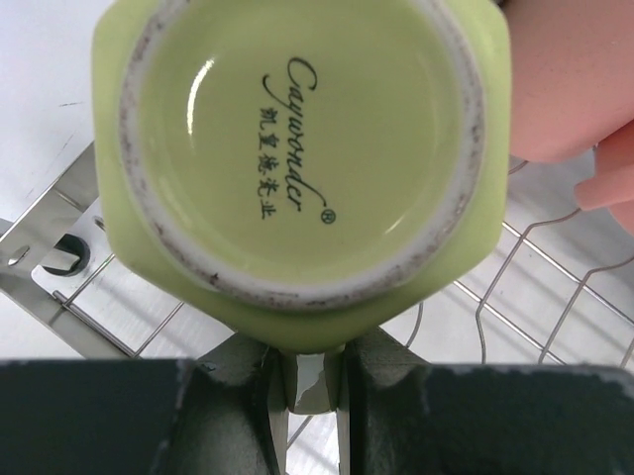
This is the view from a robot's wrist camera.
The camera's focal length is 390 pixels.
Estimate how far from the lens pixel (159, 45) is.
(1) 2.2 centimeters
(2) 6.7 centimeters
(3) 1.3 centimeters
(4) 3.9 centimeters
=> (2) 6.7 centimeters
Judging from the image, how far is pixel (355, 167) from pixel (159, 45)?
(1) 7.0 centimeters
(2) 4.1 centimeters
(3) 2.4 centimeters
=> (2) 4.1 centimeters
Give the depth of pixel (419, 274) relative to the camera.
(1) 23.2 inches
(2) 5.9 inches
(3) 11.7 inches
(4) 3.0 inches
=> (4) 3.0 inches
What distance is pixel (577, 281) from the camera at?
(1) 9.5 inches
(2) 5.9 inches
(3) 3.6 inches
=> (1) 9.5 inches
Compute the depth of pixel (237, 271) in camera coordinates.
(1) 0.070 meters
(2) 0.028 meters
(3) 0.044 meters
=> (1) 0.070 meters
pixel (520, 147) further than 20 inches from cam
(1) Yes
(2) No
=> (2) No
